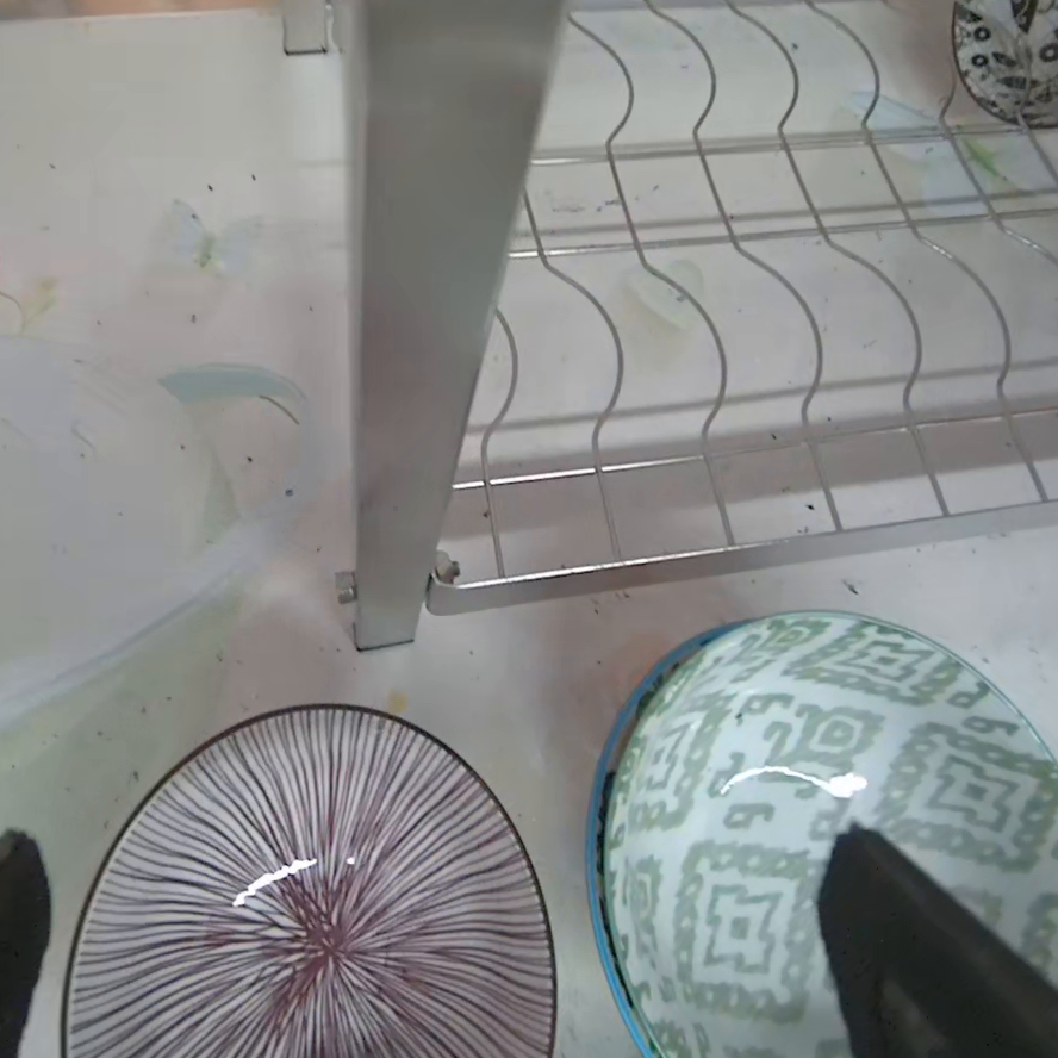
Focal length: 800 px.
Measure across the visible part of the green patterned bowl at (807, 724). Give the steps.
Physical size: about 12.4 cm
Edges: (624, 1017), (1032, 730)
Size in the image = sqrt((1032 - 624)^2 + (1017 - 730)^2) = 499 px
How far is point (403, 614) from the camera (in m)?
0.241
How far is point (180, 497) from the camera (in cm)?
29.1
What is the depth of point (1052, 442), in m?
0.332
